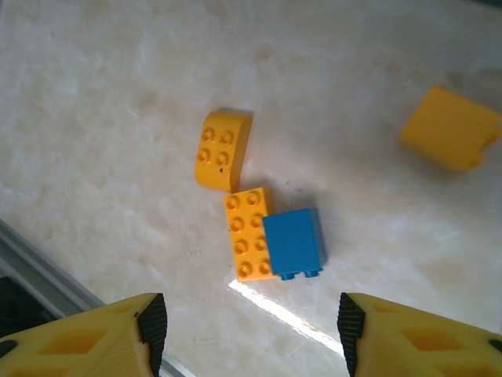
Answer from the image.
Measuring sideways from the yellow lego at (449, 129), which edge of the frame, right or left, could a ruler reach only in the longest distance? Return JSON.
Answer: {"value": "left"}
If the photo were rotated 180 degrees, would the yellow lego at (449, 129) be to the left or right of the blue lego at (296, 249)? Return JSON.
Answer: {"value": "left"}
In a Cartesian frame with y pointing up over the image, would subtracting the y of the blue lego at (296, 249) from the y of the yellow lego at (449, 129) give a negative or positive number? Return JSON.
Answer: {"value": "positive"}
